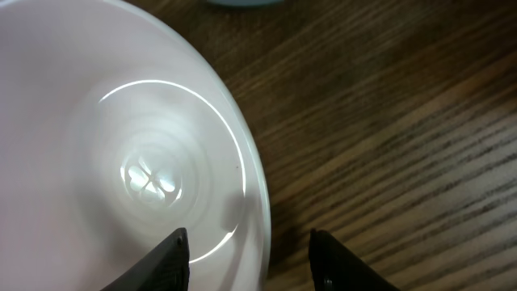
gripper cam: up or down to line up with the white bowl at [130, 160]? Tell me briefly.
Up, as the camera sees it.

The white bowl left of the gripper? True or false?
True

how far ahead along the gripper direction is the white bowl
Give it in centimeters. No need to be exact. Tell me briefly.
3 centimetres along the approach axis.

